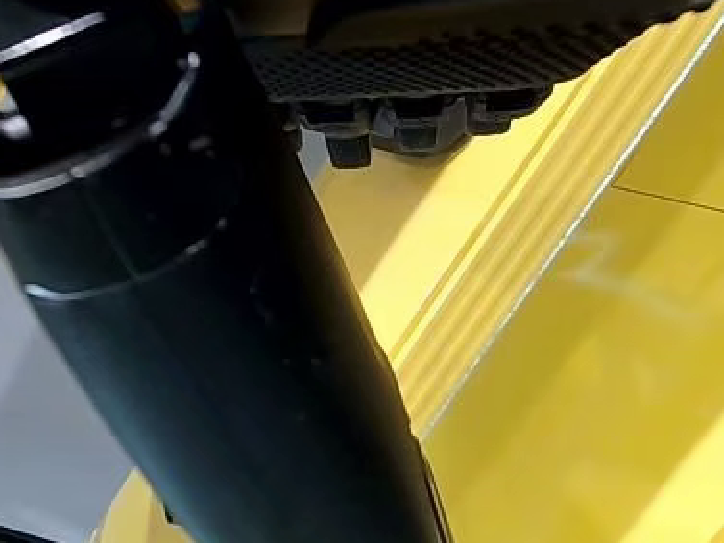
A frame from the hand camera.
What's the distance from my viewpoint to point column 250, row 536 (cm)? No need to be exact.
Looks like 7cm.

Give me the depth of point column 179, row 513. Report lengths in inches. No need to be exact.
Point column 179, row 513 sits about 3in away.

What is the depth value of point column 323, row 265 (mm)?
65mm or so.

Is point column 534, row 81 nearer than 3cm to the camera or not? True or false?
false

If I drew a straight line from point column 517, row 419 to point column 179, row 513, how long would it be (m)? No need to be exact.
0.57m or so.

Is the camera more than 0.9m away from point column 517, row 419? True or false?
false

